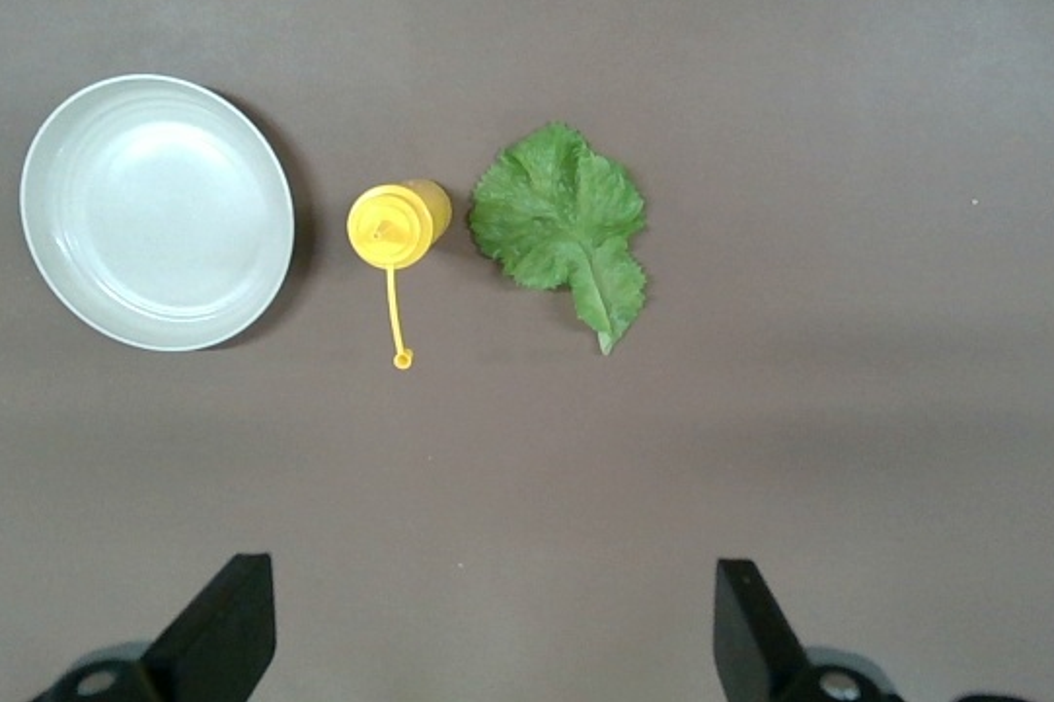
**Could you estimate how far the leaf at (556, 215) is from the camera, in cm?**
54.8 cm

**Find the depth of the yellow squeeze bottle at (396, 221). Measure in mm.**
412 mm

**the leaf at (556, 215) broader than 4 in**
Yep

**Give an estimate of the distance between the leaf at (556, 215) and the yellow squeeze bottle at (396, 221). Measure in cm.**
16.3 cm

